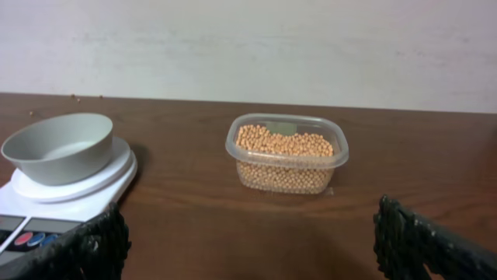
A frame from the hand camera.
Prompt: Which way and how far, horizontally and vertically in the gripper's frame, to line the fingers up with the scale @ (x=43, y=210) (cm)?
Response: It's 23.5cm to the left and 12.4cm down.

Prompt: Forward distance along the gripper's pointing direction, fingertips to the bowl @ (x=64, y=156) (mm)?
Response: Roughly 167mm ahead of the tips.

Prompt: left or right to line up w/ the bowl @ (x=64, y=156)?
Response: I'm going with left.

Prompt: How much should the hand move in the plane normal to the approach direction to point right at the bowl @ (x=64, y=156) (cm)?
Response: Shift 20.0cm to the left and 6.1cm down.

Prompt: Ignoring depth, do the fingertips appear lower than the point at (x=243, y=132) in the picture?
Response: Yes.

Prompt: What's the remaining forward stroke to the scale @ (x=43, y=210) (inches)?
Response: Still 6.1in.

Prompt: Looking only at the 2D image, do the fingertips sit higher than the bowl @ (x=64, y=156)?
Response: No.

